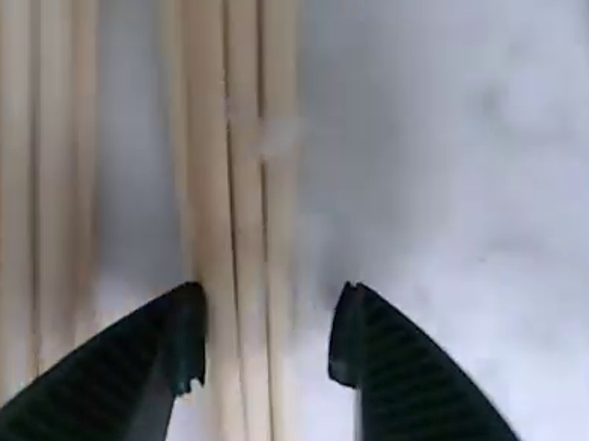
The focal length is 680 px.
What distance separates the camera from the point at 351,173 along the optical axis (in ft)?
0.432

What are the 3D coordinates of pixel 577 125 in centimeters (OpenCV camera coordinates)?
(5.2, -1.8, 13.0)

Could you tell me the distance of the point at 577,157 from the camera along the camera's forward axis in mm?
132

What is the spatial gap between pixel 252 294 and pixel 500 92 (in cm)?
6.0

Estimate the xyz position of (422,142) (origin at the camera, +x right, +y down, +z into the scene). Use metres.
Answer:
(0.024, -0.015, 0.130)

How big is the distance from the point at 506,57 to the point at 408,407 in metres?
0.066

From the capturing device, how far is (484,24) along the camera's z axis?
0.124m

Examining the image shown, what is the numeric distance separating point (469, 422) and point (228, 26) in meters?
0.075

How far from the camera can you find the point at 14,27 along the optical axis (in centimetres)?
11.3

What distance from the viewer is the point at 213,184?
5.00 inches

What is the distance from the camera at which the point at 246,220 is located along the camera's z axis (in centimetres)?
13.0

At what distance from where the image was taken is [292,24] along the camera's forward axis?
0.397 ft

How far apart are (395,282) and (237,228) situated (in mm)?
34

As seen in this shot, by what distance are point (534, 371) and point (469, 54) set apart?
2.60 inches

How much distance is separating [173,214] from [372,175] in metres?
0.040

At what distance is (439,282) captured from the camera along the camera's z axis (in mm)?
138

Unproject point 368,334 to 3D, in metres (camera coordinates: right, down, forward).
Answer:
(0.012, 0.019, 0.114)

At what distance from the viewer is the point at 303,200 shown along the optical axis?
13.2 centimetres
